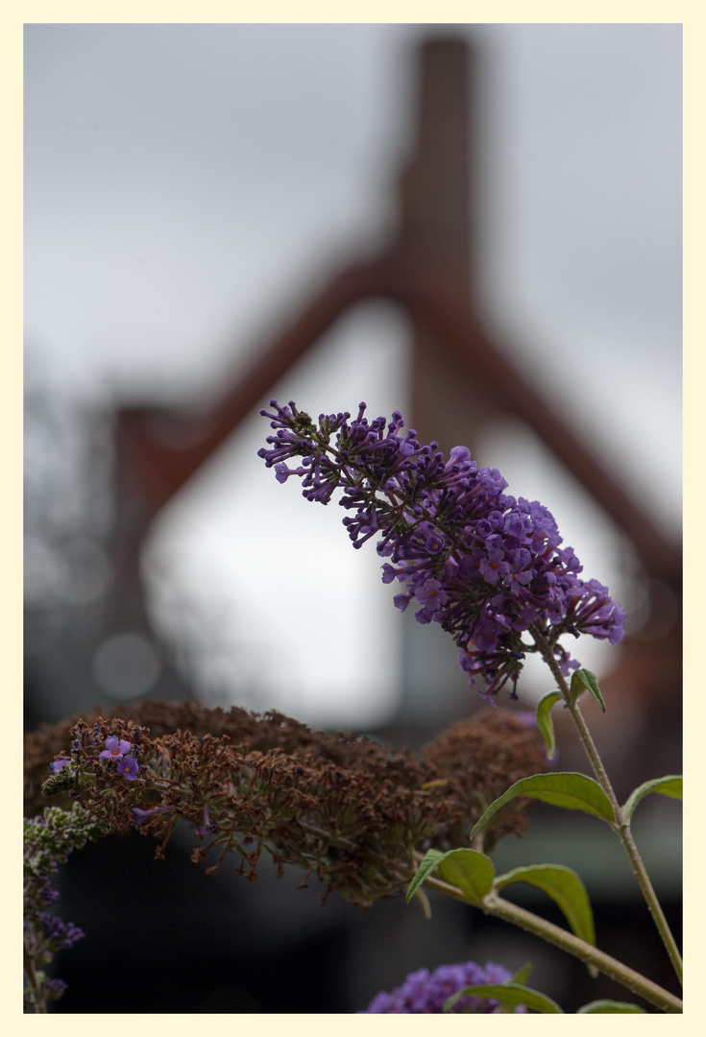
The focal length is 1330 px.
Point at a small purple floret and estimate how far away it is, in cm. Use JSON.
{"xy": [441, 990], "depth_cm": 53.6}
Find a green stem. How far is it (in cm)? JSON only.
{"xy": [616, 806], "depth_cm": 44.0}
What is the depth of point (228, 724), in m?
0.475
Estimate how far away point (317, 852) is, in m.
0.448
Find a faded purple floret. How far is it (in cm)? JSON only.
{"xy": [448, 541], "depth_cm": 42.8}
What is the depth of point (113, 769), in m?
0.422
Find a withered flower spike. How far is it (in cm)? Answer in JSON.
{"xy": [296, 789], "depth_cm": 43.5}
